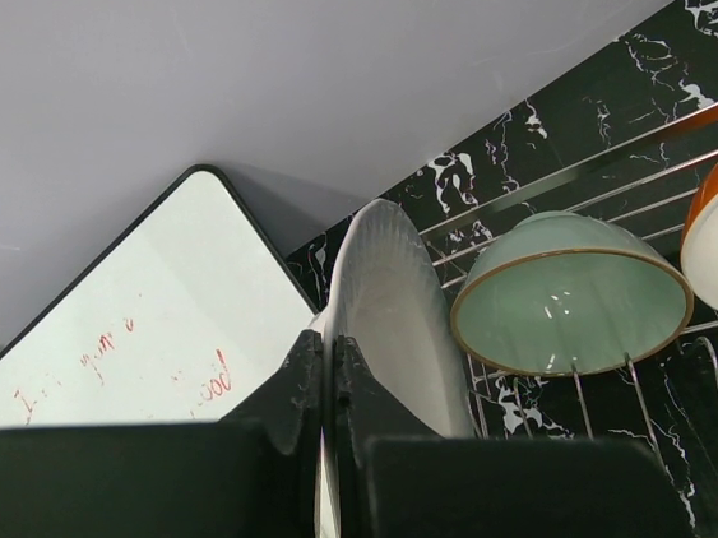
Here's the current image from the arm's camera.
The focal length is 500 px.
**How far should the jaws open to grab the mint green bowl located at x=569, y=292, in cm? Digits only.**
11.8

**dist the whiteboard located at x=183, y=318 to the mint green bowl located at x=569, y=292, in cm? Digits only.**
30.9

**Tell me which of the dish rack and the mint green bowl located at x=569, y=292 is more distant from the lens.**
dish rack

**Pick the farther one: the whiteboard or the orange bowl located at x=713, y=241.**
whiteboard

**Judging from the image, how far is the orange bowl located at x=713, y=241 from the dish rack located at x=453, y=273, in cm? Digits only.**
21.3

